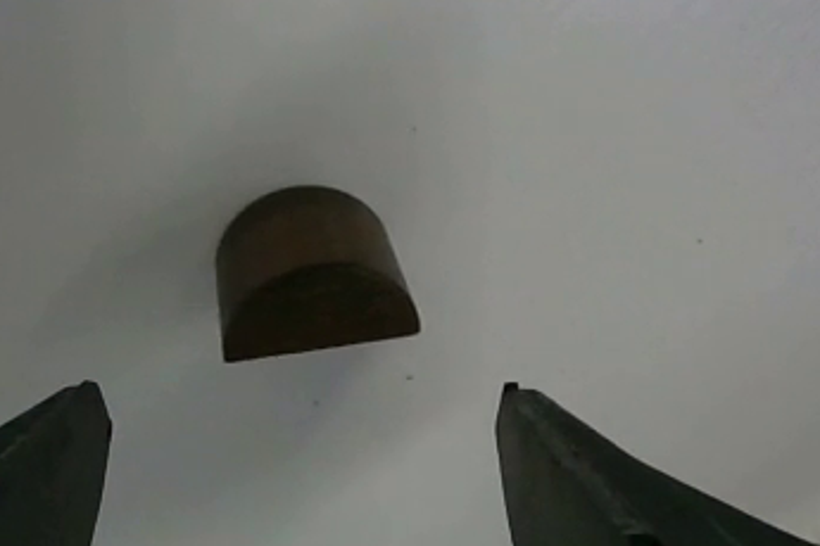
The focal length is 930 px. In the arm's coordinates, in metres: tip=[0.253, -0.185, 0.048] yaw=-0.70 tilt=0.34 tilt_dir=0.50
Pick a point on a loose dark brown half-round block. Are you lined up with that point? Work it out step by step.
Loose dark brown half-round block: pixel (314, 271)
Going straight down, the gripper lands at: (288, 348)
Error right in the picture ~ 0.006 m
Error up in the picture ~ 0.015 m
Picture right, in the arm's axes = (cos(yaw), sin(yaw)) = (cos(-0.70), sin(-0.70)) = (0.765, -0.644)
Picture up, in the arm's axes = (-sin(yaw), cos(yaw)) = (0.644, 0.765)
Move = error right * picture right + error up * picture up = 0.006 * (0.765, -0.644) + 0.015 * (0.644, 0.765) = (0.014, 0.008) m
Target = tip + move = (0.253, -0.185) + (0.014, 0.008) = (0.267, -0.177) m
Distance to move = sqrt(0.014**2 + 0.008**2) = 0.016 m
Lined up (within 0.02 m)? 0.016 < 0.02, so yes
